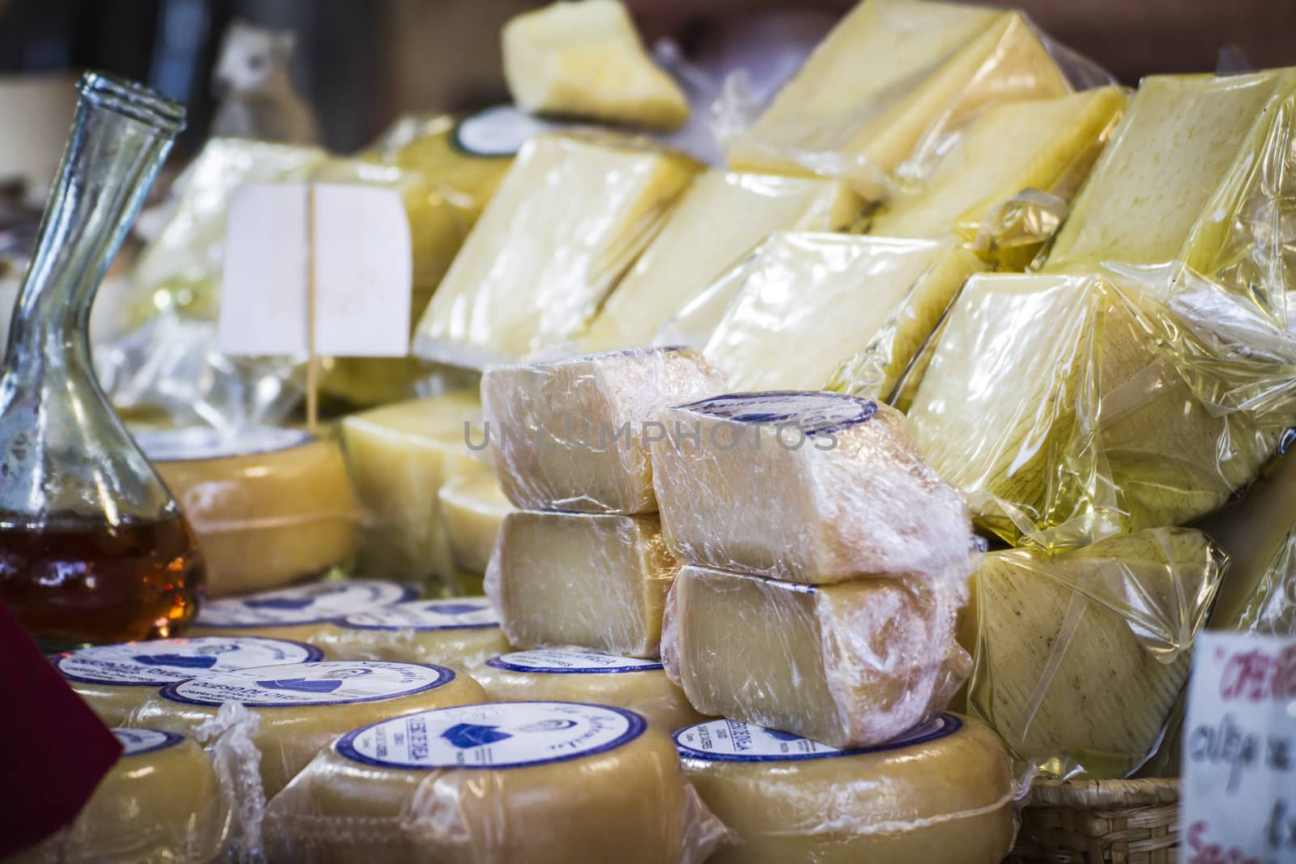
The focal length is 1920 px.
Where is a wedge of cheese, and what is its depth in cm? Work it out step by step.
Position in the image: (550, 246)
Edge pixels: (425, 358), (654, 148)
Span in pixels = √((654 − 425)² + (358 − 148)²) = 311 px
Actual span ≈ 15.6 cm
Depth = focal length × actual span / span in pixels = 1920 × 15.6 / 311 = 96.3 cm
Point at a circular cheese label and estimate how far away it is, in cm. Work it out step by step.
Position in the image: (494, 736)
Edge pixels: (336, 746), (645, 725)
Span in pixels = √((645 − 336)² + (746 − 725)²) = 310 px
Actual span ≈ 9.6 cm
Depth = focal length × actual span / span in pixels = 1920 × 9.6 / 310 = 59.5 cm
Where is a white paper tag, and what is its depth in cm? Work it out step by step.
Position in the image: (338, 271)
Edge pixels: (224, 276), (411, 266)
Span in pixels = √((411 − 224)² + (276 − 266)²) = 187 px
Actual span ≈ 9.2 cm
Depth = focal length × actual span / span in pixels = 1920 × 9.2 / 187 = 94.5 cm
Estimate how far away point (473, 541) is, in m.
0.846
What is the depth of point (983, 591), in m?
0.654
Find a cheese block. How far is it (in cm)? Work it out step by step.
Position in the image: (1075, 412)
Edge pixels: (932, 355), (1251, 479)
Span in pixels = √((1251 − 932)² + (479 − 355)²) = 342 px
Actual span ≈ 12.3 cm
Depth = focal length × actual span / span in pixels = 1920 × 12.3 / 342 = 69.1 cm
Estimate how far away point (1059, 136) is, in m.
0.796
